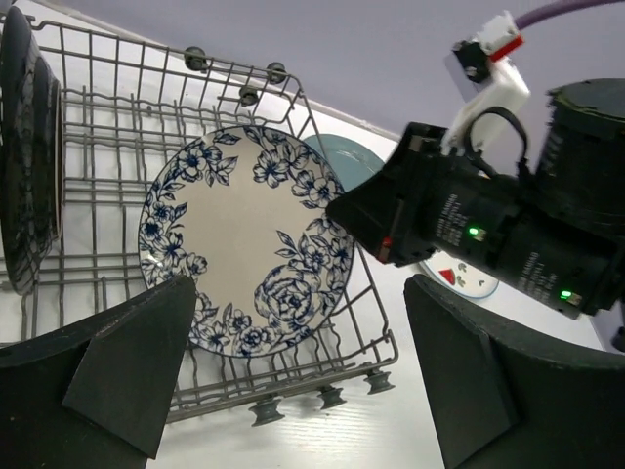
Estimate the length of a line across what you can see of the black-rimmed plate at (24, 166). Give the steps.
True size ~ 18.1 cm
Edge pixels: (32, 33), (32, 288)
Apparent size = 288 - 33 = 255 px
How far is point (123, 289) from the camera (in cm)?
39.7
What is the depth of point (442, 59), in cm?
69.0
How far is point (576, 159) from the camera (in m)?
0.166
